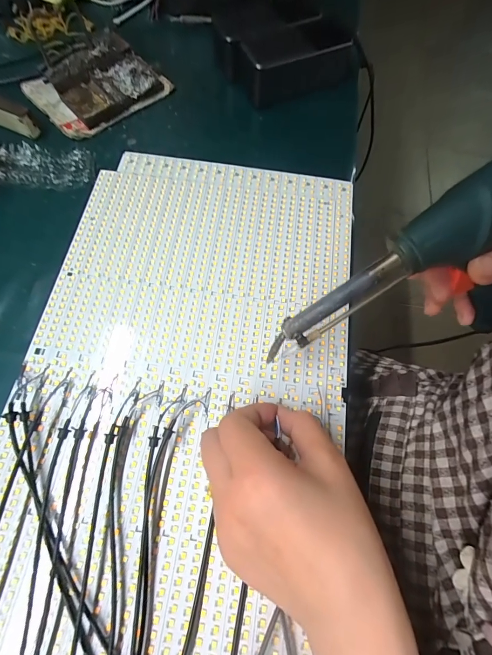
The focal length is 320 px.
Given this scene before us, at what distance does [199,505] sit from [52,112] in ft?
1.516

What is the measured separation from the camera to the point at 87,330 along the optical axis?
25.9cm

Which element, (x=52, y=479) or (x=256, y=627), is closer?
(x=256, y=627)

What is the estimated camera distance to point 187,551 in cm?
20.6

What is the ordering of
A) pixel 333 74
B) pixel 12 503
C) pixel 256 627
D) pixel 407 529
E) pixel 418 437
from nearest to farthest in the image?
pixel 256 627, pixel 12 503, pixel 407 529, pixel 418 437, pixel 333 74

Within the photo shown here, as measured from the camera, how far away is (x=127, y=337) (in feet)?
0.844

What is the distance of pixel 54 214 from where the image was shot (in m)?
0.338

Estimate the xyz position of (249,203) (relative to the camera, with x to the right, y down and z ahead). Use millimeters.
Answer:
(3, -121, 309)

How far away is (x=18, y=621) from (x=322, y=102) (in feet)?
1.923

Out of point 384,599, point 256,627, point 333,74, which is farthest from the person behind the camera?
point 333,74

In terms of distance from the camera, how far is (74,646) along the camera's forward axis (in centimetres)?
18.7

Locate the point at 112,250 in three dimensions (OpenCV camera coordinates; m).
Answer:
(-0.121, -0.070, 0.288)

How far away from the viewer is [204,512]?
0.702 feet

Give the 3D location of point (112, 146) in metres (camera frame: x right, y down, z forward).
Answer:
(-0.155, -0.210, 0.371)

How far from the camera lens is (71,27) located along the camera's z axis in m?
0.427

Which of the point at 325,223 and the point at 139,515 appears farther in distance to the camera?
the point at 325,223

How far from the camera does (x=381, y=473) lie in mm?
283

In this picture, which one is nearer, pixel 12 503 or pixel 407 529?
pixel 12 503

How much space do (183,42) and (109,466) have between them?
0.538m

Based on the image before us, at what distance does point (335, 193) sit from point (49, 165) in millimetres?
312

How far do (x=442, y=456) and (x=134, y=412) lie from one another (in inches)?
9.41

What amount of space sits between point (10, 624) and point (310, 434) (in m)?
0.209

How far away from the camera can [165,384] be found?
0.244m
